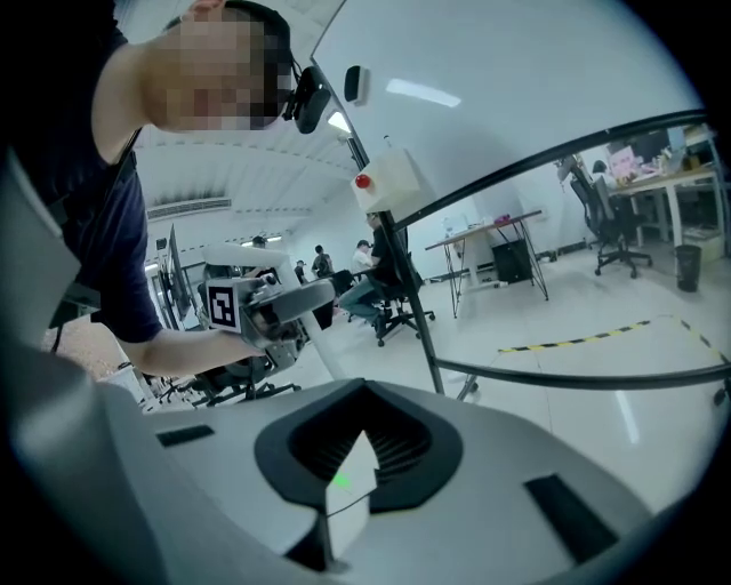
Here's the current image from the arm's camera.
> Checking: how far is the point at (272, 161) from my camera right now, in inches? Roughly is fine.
About 80 inches.
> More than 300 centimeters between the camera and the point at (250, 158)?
No.
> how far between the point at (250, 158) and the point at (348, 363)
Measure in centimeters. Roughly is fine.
About 287 centimeters.
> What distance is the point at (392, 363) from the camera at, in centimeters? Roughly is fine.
About 127 centimeters.
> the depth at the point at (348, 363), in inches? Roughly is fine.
About 60 inches.
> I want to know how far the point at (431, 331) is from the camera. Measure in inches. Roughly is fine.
About 60 inches.
